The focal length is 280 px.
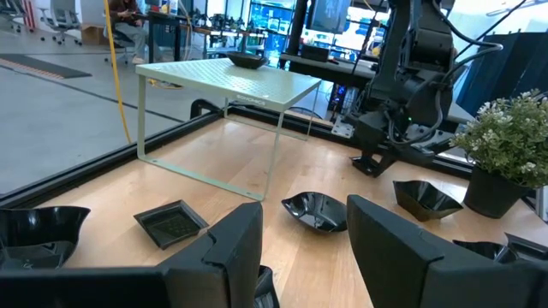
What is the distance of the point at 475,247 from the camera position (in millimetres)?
361

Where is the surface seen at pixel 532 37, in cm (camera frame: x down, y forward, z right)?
(-141.8, 325.9, 304.3)

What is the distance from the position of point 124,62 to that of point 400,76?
520.6 centimetres

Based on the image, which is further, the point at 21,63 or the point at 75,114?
the point at 21,63

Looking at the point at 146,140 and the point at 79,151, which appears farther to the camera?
the point at 79,151

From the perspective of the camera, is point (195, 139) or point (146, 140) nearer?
point (146, 140)

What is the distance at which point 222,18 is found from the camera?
4.36 meters

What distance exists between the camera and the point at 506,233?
44.7 cm

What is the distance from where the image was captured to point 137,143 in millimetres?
457

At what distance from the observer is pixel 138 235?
31.2cm

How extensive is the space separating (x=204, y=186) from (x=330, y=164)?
277mm

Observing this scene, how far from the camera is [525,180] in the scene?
436mm

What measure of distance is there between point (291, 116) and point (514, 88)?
397.2 cm

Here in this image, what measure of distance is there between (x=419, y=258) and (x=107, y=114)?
10.604 feet

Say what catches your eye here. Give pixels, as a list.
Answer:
- green perforated stand (232, 81)

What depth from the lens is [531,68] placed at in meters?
3.22

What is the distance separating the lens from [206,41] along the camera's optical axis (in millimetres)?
4438

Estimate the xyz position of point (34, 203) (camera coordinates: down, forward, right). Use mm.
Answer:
(55, 317, -280)
